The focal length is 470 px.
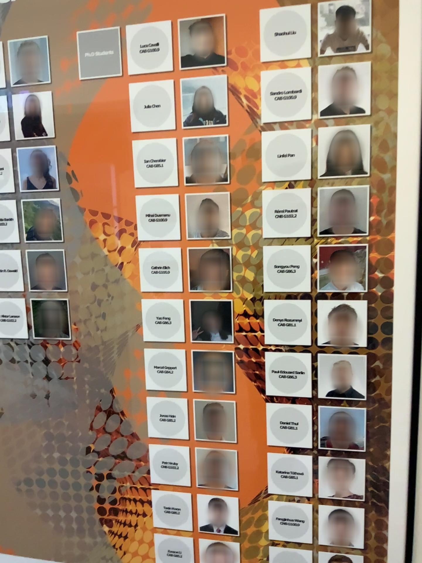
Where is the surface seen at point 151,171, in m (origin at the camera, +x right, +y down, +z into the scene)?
(-0.10, -0.17, 0.77)

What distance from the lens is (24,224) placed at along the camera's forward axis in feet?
2.76

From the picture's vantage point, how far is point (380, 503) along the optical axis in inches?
30.6

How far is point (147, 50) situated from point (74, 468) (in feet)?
2.47

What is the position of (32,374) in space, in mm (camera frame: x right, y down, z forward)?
(-332, 185, 879)

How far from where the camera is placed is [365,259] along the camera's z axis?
725mm

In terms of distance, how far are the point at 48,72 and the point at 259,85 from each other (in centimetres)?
36

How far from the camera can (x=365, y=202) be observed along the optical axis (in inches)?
28.1

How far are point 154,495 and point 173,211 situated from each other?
20.4 inches

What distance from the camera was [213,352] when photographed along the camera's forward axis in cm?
80

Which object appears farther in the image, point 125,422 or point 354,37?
point 125,422

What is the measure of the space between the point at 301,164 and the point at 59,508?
30.7 inches

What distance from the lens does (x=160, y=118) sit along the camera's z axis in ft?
2.49

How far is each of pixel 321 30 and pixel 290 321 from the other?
1.45 ft

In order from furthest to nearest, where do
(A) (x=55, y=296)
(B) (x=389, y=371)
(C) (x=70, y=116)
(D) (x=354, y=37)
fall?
(A) (x=55, y=296) → (C) (x=70, y=116) → (B) (x=389, y=371) → (D) (x=354, y=37)

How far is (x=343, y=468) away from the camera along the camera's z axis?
0.78 meters

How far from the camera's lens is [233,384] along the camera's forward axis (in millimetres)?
798

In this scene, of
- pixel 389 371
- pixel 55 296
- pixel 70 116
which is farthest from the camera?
pixel 55 296

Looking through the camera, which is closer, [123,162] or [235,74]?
[235,74]

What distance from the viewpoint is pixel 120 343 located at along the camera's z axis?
831mm

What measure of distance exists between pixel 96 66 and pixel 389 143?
0.48 m

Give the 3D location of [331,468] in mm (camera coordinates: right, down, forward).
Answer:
(204, 323, 784)

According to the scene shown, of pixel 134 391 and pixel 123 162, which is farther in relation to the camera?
pixel 134 391
